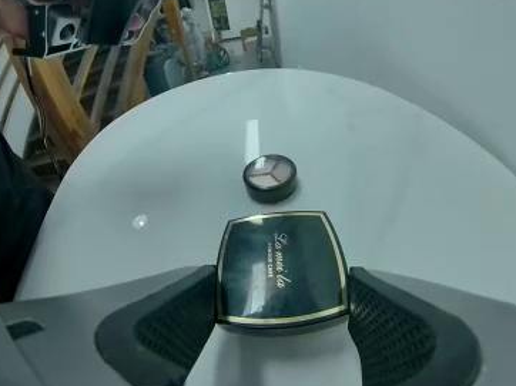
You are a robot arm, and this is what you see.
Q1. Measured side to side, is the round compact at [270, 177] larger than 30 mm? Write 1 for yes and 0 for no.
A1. 1

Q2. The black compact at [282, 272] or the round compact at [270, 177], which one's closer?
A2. black compact

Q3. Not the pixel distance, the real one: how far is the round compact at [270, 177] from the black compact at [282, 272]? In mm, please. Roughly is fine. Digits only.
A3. 103

